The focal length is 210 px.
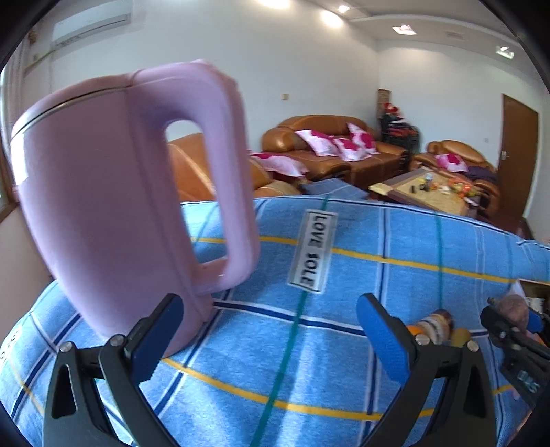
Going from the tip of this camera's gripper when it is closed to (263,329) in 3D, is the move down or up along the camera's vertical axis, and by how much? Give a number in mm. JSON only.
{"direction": "down", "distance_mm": 49}

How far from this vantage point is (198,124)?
0.320 ft

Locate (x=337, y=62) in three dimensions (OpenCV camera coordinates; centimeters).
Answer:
(104.2, -262.1, 226.9)

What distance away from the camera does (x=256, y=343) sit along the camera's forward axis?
163 mm

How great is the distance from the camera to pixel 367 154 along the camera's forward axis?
228.9 centimetres

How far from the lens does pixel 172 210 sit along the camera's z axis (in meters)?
0.13

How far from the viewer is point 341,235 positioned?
0.727 feet

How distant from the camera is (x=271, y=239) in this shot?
235 mm

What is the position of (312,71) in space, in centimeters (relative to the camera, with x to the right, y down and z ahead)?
(58.8, -220.0, 215.1)

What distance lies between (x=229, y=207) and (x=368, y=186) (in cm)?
231.7

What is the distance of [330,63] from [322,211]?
328.7cm

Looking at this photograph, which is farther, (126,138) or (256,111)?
(256,111)

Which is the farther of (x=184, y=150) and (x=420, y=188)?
(x=420, y=188)

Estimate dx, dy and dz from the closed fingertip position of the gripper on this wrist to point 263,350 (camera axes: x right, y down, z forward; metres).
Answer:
(-0.004, 0.062, 0.027)

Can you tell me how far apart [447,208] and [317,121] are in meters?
1.83

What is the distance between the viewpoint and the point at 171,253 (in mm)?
136

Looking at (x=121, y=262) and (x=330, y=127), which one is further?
(x=330, y=127)

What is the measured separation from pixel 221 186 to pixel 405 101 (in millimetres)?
4503

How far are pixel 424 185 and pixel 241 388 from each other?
176.7 centimetres

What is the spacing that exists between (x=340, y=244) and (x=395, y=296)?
0.272 ft

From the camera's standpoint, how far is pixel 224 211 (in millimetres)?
126

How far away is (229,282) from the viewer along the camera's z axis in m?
0.16

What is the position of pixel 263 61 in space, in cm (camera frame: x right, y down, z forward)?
(-5.7, -195.4, 177.5)

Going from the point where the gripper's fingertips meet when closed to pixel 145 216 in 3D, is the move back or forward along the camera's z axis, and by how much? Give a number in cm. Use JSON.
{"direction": "back", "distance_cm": 1.9}

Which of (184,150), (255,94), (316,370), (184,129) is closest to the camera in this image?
(316,370)

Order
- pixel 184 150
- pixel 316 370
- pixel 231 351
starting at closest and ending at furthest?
pixel 316 370 < pixel 231 351 < pixel 184 150

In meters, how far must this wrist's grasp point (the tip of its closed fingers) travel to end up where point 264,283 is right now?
0.08
